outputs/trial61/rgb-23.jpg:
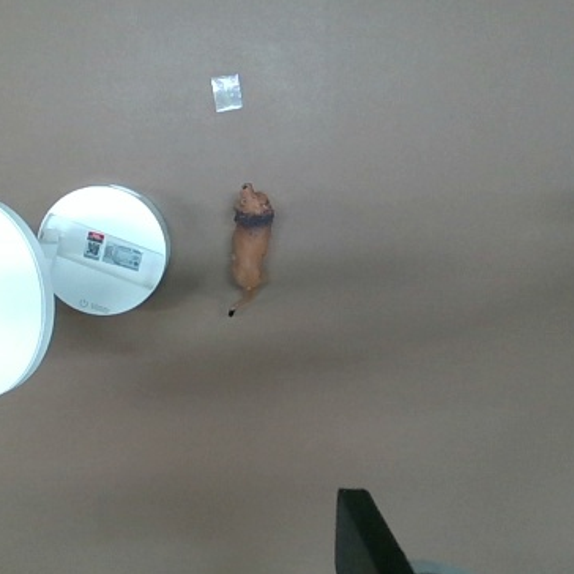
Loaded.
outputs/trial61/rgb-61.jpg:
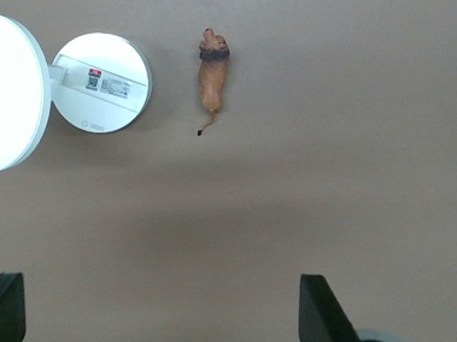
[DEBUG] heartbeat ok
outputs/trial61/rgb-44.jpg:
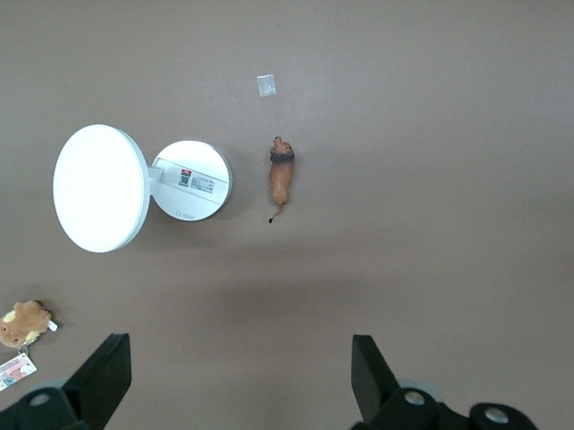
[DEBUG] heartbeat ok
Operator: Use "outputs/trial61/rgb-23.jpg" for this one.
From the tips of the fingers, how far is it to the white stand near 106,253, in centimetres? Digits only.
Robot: 40.5
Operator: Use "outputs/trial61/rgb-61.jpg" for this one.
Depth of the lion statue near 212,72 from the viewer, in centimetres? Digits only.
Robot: 51.9
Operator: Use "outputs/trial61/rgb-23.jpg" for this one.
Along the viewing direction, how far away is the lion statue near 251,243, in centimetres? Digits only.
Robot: 52.0
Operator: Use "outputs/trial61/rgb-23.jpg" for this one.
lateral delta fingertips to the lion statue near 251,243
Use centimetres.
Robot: right 5.6
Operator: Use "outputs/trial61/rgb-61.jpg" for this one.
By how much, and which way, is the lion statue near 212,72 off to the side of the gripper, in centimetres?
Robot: right 3.2
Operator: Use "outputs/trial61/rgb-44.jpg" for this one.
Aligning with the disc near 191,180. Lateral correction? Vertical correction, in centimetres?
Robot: left 10.1 / up 5.8
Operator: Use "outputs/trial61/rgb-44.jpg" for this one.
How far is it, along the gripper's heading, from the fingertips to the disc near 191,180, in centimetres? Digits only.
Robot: 39.3
